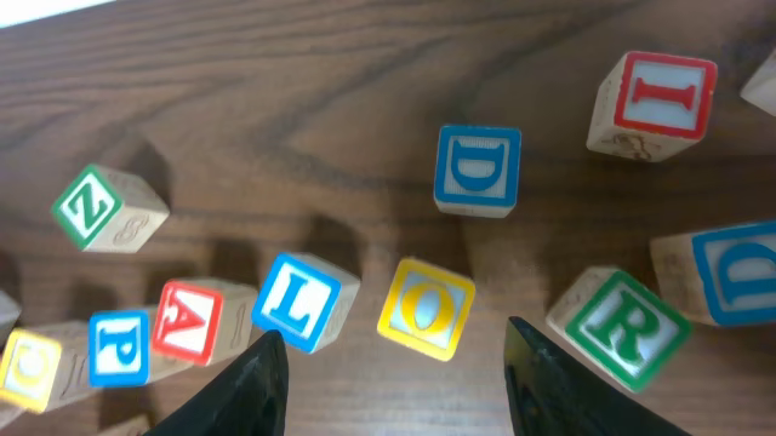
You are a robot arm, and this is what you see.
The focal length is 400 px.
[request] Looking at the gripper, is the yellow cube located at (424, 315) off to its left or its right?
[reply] Right.
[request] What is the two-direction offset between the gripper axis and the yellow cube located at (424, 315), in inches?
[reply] 0.6 inches to the right and 0.9 inches down.
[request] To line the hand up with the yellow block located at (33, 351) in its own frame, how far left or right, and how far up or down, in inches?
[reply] 6.2 inches to the left and 2.3 inches down.
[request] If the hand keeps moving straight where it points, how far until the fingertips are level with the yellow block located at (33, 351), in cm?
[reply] 6.2 centimetres.
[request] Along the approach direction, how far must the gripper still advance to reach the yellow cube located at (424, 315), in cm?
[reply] 4.4 centimetres.
